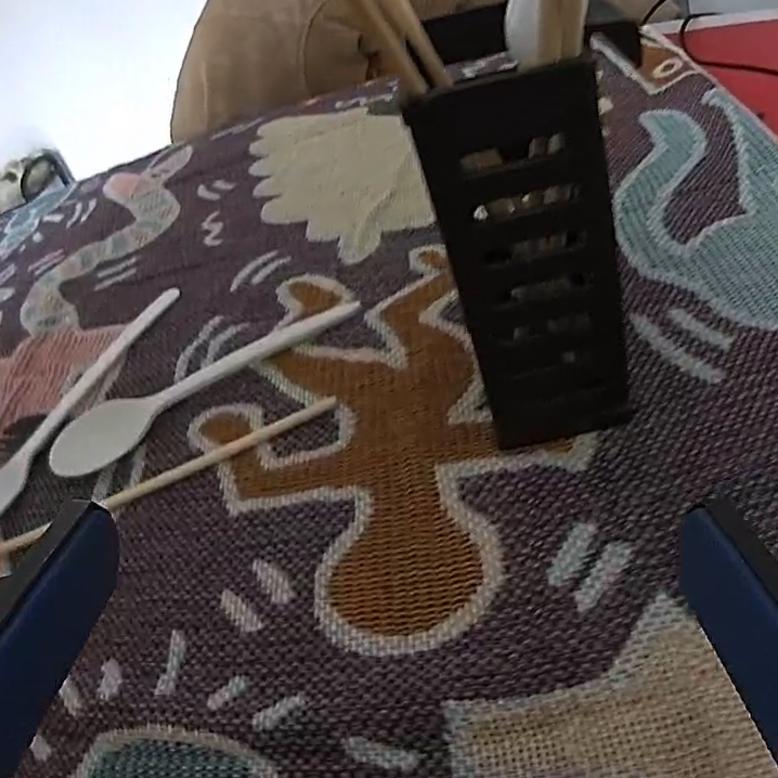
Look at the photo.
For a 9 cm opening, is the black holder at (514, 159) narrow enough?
Yep

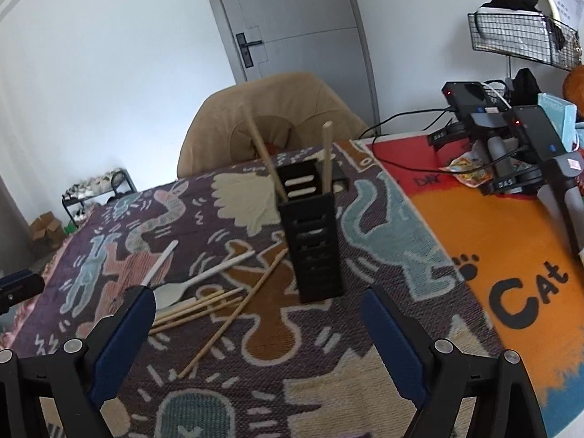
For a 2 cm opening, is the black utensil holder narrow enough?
Nope

